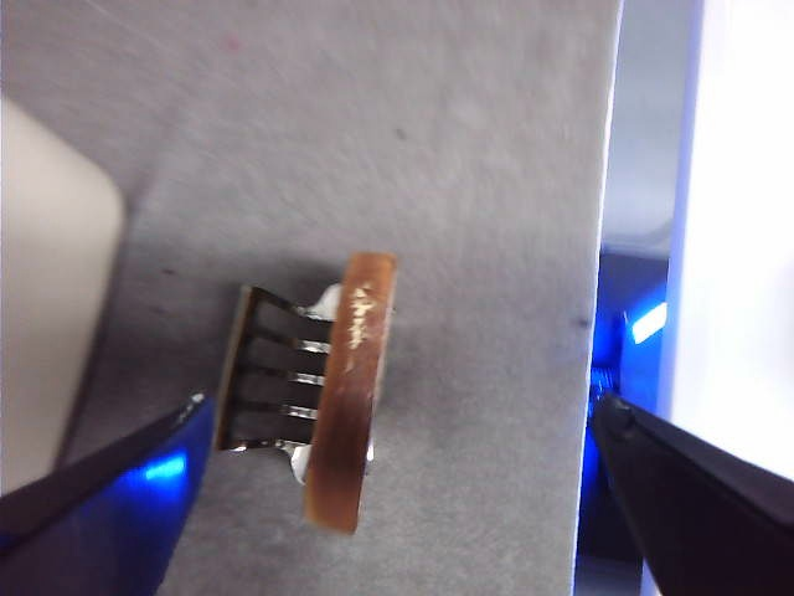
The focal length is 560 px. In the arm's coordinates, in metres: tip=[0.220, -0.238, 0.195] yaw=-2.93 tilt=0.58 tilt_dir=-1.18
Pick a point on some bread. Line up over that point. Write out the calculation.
Bread: pixel (355, 384)
Where the gripper would land: (448, 416)
Error right in the picture ≈ -0.022 m
Error up in the picture ≈ 0.010 m
Picture right, in the arm's axes = (cos(yaw), sin(yaw)) = (cos(-2.93), sin(-2.93)) = (-0.978, -0.210)
Picture up, in the arm's axes = (-sin(yaw), cos(yaw)) = (0.210, -0.978)
Move = error right * picture right + error up * picture up = -0.022 * (-0.978, -0.210) + 0.010 * (0.210, -0.978) = (0.024, -0.005) m
New position = tip + move = (0.220, -0.238) + (0.024, -0.005) = (0.244, -0.243) m
Length of the move = sqrt(0.024^2 + (-0.005)^2) = 0.025 m
Lined up already (within 0.02 m)? 0.025 >= 0.02, so no
